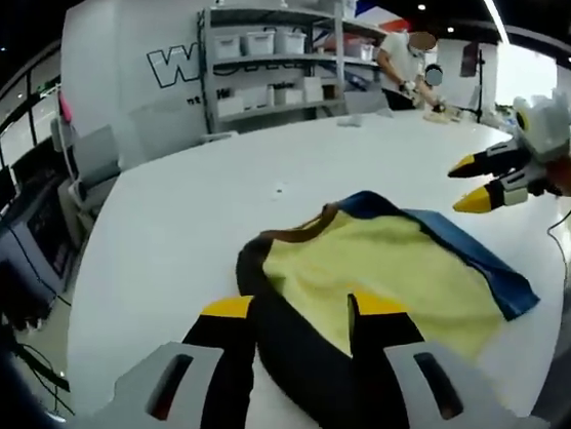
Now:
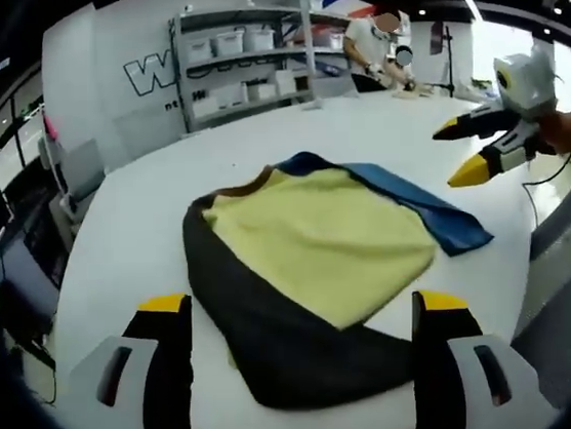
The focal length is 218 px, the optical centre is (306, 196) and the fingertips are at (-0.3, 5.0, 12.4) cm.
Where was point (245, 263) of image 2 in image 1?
[318, 330]
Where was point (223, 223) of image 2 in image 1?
[286, 277]
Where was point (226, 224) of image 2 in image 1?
[289, 278]
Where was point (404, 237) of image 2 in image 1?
[476, 306]
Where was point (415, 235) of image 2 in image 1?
[483, 301]
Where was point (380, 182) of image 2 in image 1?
[448, 236]
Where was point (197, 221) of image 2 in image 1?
[255, 273]
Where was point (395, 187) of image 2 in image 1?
[461, 243]
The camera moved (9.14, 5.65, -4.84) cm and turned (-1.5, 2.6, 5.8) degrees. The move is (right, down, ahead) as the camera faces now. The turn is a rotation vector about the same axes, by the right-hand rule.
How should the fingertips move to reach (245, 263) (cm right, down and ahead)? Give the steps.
In image 1: (318, 330)
Lens distortion: too large to triangulate
Depth ≈ 22.4 cm
Right of the camera ≈ -6.6 cm
Down from the camera ≈ 7.2 cm
From the fingertips = (right, down, depth) - fingertips = (-6.6, 7.2, 22.4) - (-0.3, 5.0, 12.4) = (-6.3, 2.2, 10.0) cm
Would the fingertips close on that exact spot? no
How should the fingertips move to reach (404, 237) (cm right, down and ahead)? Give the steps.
In image 1: (476, 306)
Lens distortion: too large to triangulate
Depth ≈ 23.4 cm
Right of the camera ≈ 11.5 cm
Down from the camera ≈ 4.8 cm
From the fingertips = (right, down, depth) - fingertips = (11.5, 4.8, 23.4) - (-0.3, 5.0, 12.4) = (11.8, -0.2, 11.0) cm
Would the fingertips close on that exact spot? no
